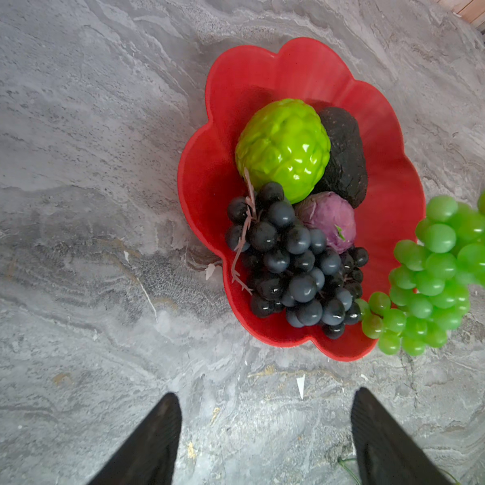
- Please say which is farther from the gripper's fingertips: the red fruit bowl seen at (256, 76) or the lime-green bumpy ball seen at (283, 147). Return JSON.
- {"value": "red fruit bowl"}
- Quick one: is the purple-pink wrinkled ball seen at (326, 213) right or left of the gripper in the frame? Return JSON.
- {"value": "right"}
- To be placed on the purple-pink wrinkled ball seen at (326, 213), does the red fruit bowl seen at (256, 76) have to go down or up in the frame? Return JSON.
- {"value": "down"}
- Is a 10 inches forward movement of the gripper going to overshoot the purple-pink wrinkled ball seen at (326, 213) with the fingertips? Return JSON.
- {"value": true}
